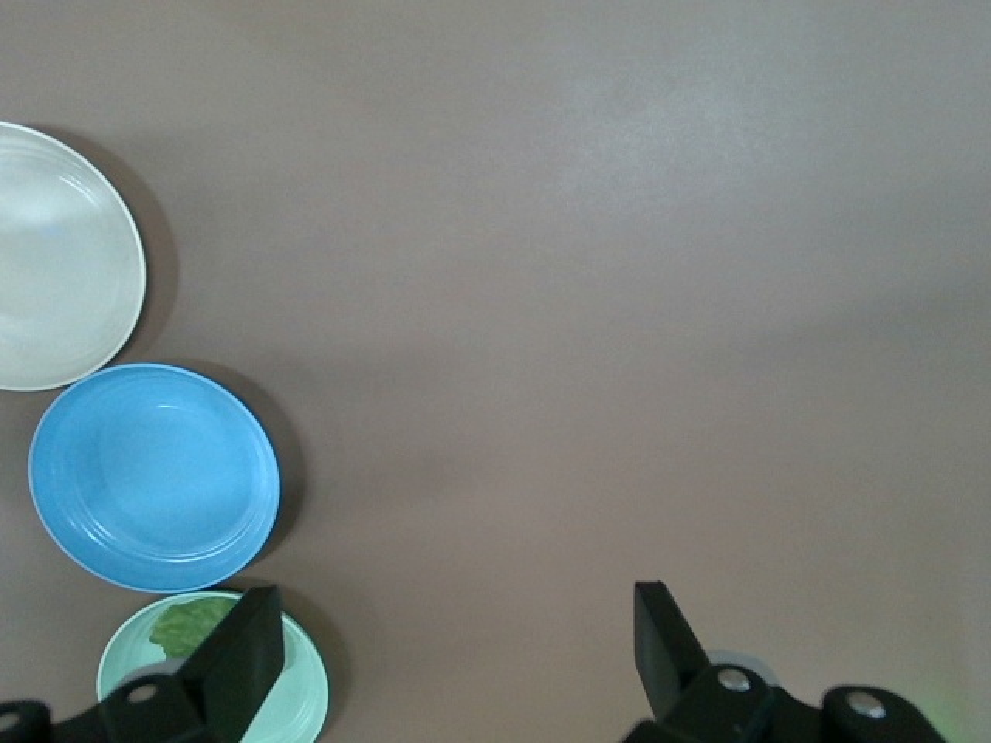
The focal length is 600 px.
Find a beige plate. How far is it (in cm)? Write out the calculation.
Position in the image: (62, 256)
Edge pixels: (73, 150), (73, 381)
Apparent size = 381 - 150 = 231 px
Real size ≈ 17.6 cm
Depth = focal length * real size / apparent size = 600 * 17.6 / 231 = 45.7 cm
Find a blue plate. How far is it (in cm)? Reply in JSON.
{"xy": [157, 475], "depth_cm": 50.4}
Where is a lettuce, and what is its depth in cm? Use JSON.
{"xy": [194, 624], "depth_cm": 52.7}
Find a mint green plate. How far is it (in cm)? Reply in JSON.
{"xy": [302, 698], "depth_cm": 54.3}
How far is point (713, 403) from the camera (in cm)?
52.1
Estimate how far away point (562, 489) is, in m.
0.529
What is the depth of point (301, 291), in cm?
48.4
